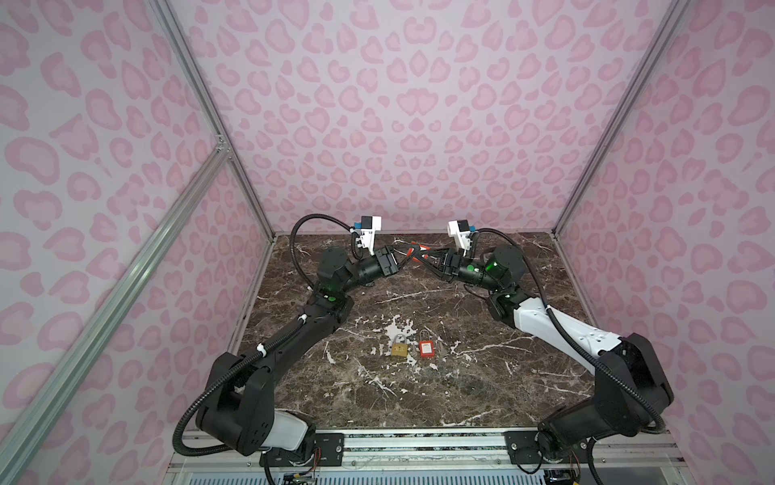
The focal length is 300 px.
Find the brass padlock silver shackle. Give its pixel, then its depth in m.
(399, 349), 0.902 m
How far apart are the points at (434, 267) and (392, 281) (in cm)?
42.5
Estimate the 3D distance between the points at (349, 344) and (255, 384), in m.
0.520
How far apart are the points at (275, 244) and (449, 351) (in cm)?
78.7
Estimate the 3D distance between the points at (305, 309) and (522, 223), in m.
0.980
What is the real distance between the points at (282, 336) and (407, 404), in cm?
46.1
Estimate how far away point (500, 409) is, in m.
0.807
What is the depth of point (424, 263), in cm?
68.4
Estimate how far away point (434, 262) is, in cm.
69.9
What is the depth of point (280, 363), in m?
0.475
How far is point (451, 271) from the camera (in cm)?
65.2
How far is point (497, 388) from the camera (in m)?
0.847
